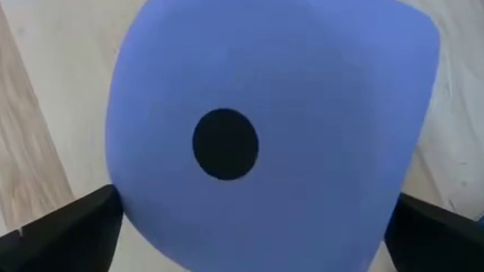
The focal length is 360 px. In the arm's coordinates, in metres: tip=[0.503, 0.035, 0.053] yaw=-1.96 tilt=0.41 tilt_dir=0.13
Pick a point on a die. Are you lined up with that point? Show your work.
Die: pixel (269, 127)
Going straight down, the gripper lands at: (252, 201)
Offset right in the picture ~ 0.006 m
Offset up in the picture ~ 0.022 m
Picture right, in the arm's axes = (cos(yaw), sin(yaw)) = (cos(-1.96), sin(-1.96)) = (-0.379, -0.925)
Picture up, in the arm's axes = (-sin(yaw), cos(yaw)) = (0.925, -0.379)
Move = offset right * picture right + offset up * picture up = 0.006 * (-0.379, -0.925) + 0.022 * (0.925, -0.379) = (0.018, -0.014) m
Goal = tip + move = (0.503, 0.035) + (0.018, -0.014) = (0.521, 0.021) m
Distance to move = sqrt(0.018**2 + (-0.014)**2) = 0.023 m
Lined up (within 0.02 m)? 0.023 >= 0.02, so no
